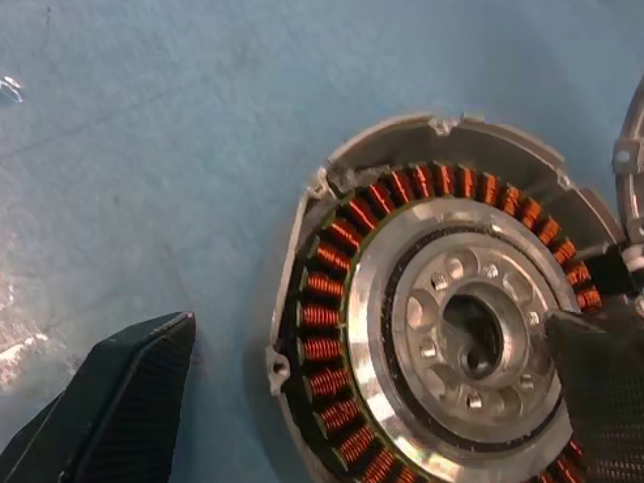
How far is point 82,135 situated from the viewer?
0.114 metres

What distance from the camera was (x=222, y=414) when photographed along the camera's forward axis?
0.107 meters

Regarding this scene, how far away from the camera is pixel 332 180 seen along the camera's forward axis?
110 mm

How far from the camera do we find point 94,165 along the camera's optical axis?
0.113m

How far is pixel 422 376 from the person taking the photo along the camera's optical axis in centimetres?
10.2

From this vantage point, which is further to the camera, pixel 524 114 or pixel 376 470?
pixel 524 114

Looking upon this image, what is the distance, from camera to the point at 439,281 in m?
0.110

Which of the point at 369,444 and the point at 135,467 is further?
the point at 369,444

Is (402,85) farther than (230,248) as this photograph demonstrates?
Yes

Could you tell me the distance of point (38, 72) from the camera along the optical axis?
0.114 metres

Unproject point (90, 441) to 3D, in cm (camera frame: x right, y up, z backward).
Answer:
(-2.8, -2.4, -6.0)

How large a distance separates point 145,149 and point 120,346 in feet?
0.187

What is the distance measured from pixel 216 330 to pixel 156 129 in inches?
1.93

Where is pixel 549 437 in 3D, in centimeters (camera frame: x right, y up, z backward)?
(4.9, -4.3, -10.9)

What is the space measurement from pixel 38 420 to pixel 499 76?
16.7 centimetres

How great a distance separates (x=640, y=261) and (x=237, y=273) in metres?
0.094

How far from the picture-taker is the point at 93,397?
2.58 inches
